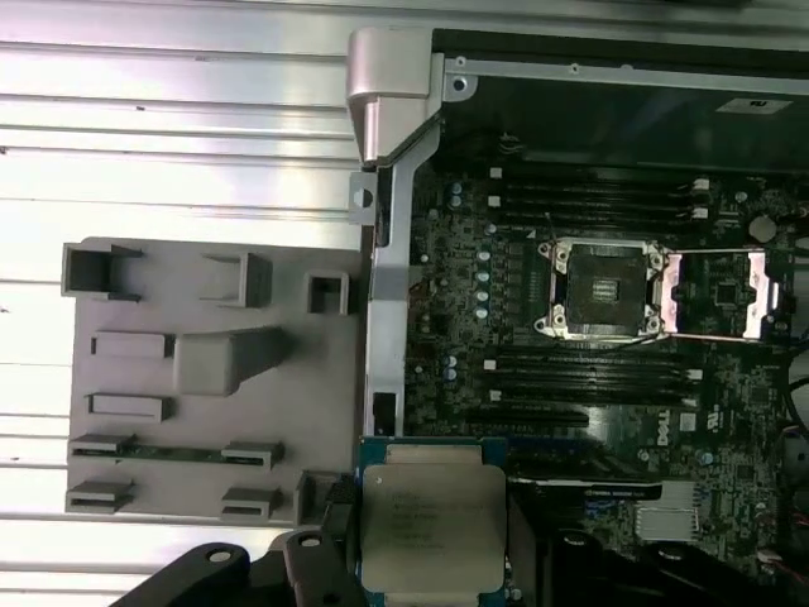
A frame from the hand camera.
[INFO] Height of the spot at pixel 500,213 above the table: 16 millimeters
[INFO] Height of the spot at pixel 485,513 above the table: 235 millimeters
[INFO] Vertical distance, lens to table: 380 millimeters
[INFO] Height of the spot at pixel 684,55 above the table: 166 millimeters
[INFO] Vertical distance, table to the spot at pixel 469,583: 235 millimeters
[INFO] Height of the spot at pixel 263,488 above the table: 0 millimeters
